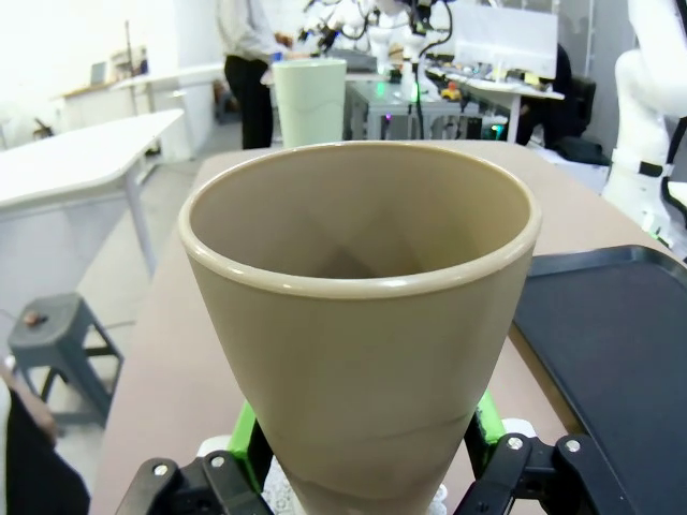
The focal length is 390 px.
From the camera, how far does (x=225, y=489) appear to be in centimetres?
8.1

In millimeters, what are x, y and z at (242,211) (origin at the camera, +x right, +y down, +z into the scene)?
(-28, -15, 107)

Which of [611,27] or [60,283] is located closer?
[60,283]

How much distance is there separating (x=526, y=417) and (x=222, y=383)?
193 mm

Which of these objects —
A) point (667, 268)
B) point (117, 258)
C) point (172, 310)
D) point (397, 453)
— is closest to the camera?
point (397, 453)

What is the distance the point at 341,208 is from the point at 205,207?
0.048 m

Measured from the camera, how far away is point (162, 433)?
20.3 centimetres

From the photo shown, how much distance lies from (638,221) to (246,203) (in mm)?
757

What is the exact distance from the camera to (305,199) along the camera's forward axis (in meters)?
0.121

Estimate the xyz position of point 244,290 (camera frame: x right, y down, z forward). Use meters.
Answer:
(-0.016, 0.004, 0.061)

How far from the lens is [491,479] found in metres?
0.079

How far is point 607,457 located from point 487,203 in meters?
0.192

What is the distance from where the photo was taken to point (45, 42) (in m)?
2.887

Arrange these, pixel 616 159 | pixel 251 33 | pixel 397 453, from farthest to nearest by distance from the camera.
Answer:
1. pixel 251 33
2. pixel 616 159
3. pixel 397 453

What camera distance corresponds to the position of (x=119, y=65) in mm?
3227

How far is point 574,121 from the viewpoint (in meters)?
2.224

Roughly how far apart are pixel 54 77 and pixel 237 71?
3.217 m

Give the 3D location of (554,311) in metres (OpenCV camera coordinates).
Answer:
(0.172, 0.039, 0.287)

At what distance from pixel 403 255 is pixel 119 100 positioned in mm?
4118

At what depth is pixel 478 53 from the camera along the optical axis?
1.867m

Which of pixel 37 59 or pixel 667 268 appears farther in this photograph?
pixel 37 59

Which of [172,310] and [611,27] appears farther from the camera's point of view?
[611,27]

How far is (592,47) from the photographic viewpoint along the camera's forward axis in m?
2.713
